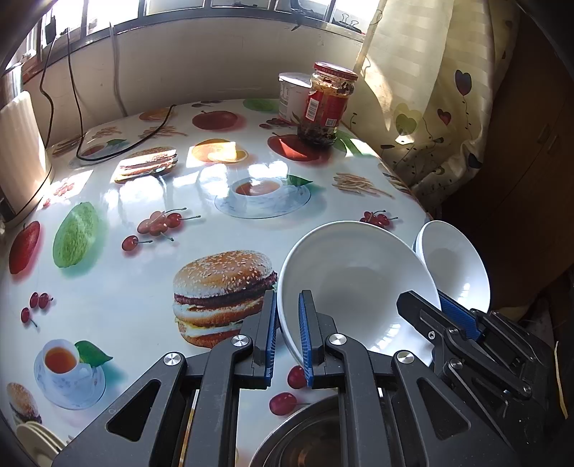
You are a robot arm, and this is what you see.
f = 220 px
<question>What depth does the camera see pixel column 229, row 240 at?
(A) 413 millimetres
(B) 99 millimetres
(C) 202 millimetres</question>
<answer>(C) 202 millimetres</answer>
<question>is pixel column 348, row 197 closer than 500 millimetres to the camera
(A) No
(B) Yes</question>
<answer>(B) Yes</answer>
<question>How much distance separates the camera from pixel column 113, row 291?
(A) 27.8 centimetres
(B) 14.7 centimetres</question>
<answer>(B) 14.7 centimetres</answer>
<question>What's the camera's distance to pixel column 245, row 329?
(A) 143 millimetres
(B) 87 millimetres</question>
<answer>(B) 87 millimetres</answer>
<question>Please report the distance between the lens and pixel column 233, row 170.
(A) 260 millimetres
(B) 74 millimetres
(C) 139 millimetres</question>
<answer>(A) 260 millimetres</answer>
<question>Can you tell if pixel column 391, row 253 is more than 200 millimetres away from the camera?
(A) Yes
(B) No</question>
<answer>(B) No</answer>
